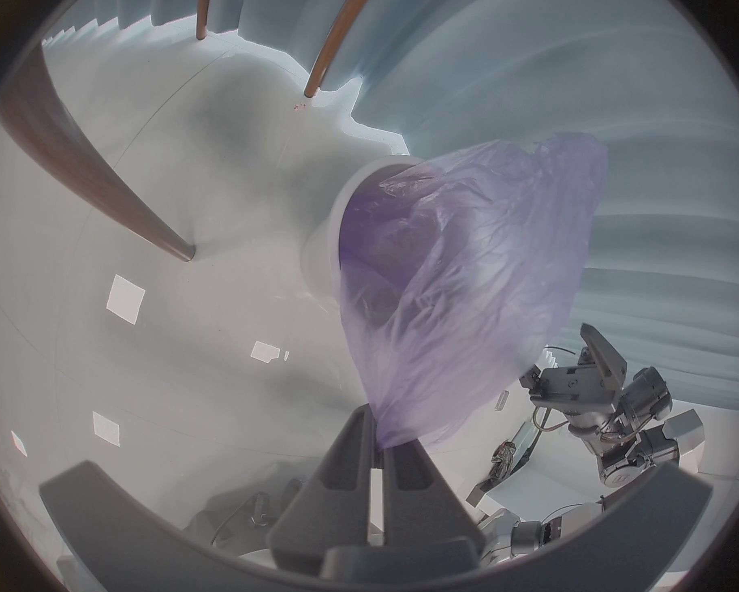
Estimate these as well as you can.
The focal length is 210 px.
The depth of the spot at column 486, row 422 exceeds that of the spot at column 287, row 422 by 17.8 inches.
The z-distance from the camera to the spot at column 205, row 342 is 12.4 inches.
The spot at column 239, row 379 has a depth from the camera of 13.7 inches.
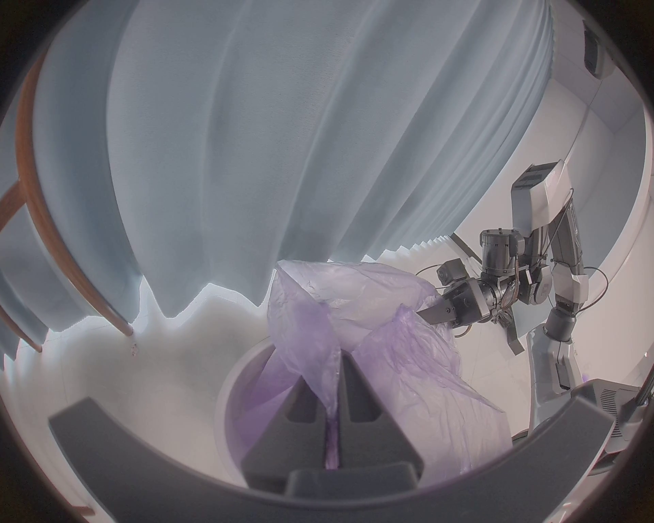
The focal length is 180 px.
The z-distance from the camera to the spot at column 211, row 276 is 15.8 inches.
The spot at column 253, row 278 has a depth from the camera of 14.8 inches.
